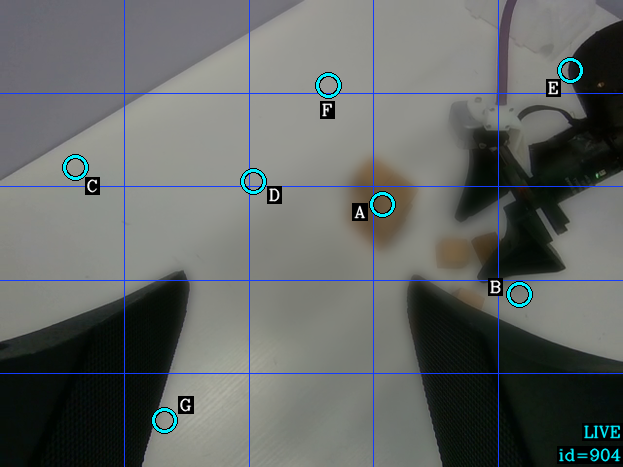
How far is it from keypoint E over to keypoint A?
7.6 in
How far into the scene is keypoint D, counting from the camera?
20.5 in
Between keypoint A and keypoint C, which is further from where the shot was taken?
Keypoint C
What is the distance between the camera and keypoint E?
11.0 in
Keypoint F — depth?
23.1 in
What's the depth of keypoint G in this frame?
16.2 in
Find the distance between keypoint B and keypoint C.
24.1 in
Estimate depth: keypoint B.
18.6 in
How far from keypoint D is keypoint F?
7.9 in
